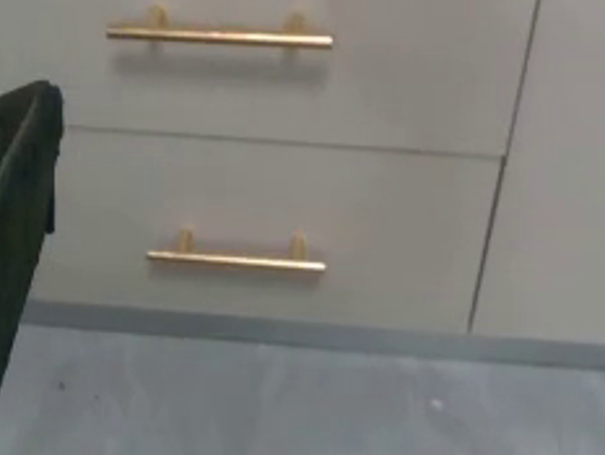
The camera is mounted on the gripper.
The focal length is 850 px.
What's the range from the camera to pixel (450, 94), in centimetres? 62.2
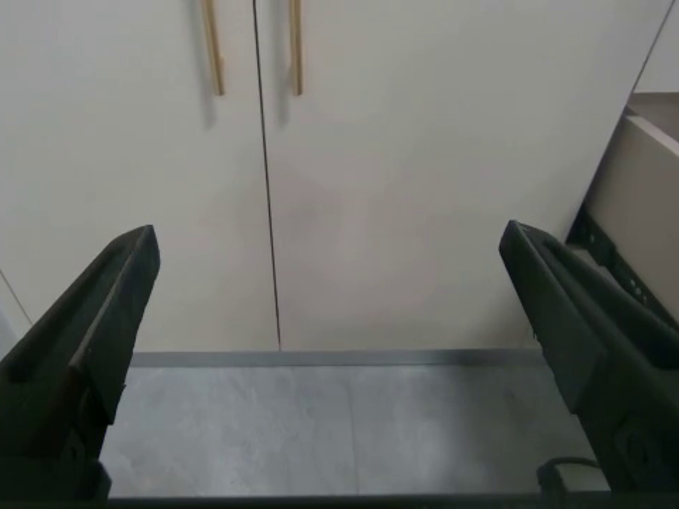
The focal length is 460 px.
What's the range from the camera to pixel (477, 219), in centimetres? 64.2
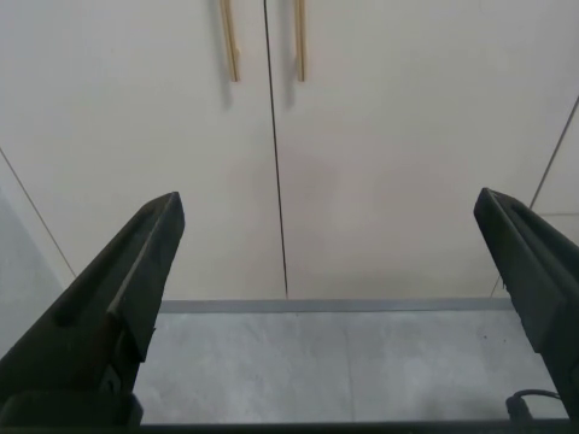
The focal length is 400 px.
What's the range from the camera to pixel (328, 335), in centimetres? 85.3
